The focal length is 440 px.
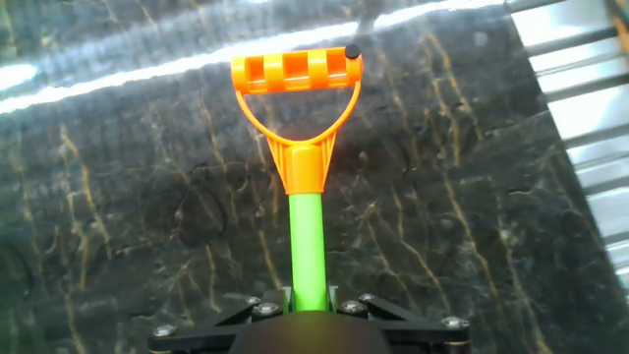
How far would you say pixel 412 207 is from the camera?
33.6cm

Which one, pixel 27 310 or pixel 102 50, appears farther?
pixel 102 50

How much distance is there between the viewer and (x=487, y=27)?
1.181 feet

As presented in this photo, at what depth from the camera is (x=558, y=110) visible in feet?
1.148

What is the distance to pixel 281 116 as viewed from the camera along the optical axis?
0.346 metres

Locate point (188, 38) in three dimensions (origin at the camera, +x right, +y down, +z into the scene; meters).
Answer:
(-0.103, -0.107, 0.356)

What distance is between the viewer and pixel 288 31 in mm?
358

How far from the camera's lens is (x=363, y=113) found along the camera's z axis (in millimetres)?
348

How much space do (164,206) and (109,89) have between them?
10.3cm

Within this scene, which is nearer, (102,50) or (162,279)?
(162,279)

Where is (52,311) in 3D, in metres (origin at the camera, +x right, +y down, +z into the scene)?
(-0.191, 0.100, 0.321)

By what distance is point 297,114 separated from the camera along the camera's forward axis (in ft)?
1.138

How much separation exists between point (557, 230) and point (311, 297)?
249 mm

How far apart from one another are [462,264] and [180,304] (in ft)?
0.684

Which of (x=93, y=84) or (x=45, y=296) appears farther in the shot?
(x=93, y=84)

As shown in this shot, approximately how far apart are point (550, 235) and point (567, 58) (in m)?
0.143

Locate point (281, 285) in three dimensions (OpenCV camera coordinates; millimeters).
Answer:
(-26, 83, 326)

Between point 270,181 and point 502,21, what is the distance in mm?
227

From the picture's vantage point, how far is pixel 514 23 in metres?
0.361

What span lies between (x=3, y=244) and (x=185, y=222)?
0.134m

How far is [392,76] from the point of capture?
353 mm
